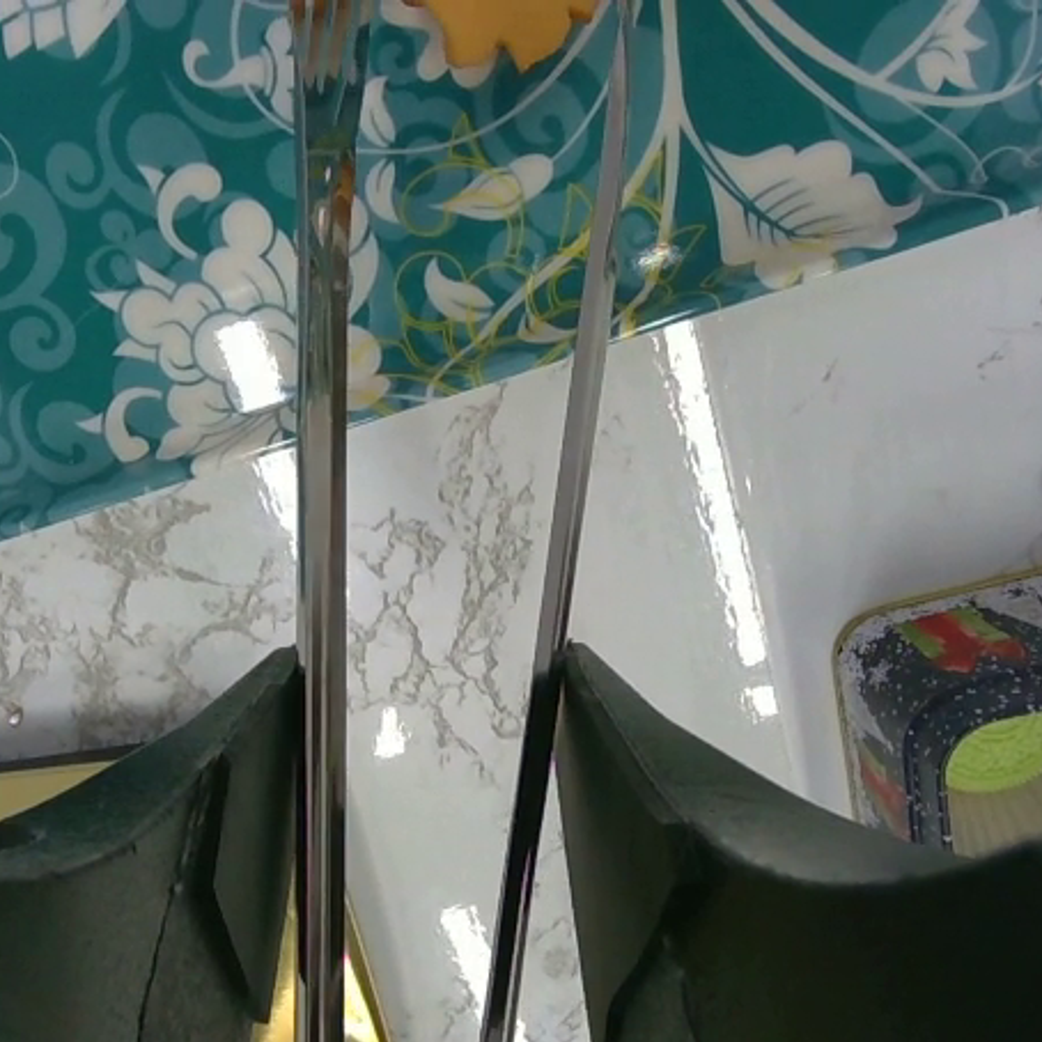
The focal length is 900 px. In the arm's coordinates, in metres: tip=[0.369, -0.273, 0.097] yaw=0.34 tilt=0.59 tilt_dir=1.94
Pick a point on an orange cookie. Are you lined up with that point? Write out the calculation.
Orange cookie: pixel (524, 35)
Where the gripper would land: (438, 535)
Offset right in the image ≈ 0.019 m
Offset up in the image ≈ 0.111 m
Image right, in the arm's axes = (cos(yaw), sin(yaw)) = (cos(0.34), sin(0.34)) = (0.943, 0.333)
Image up, in the arm's axes = (-sin(yaw), cos(yaw)) = (-0.333, 0.943)
Move = offset right * image right + offset up * image up = 0.019 * (0.943, 0.333) + 0.111 * (-0.333, 0.943) = (-0.019, 0.111) m
Goal = tip + move = (0.369, -0.273) + (-0.019, 0.111) = (0.350, -0.162) m
Length of the move = sqrt((-0.019)^2 + 0.111^2) = 0.113 m
Lined up (within 0.02 m)? 0.113 >= 0.02, so no
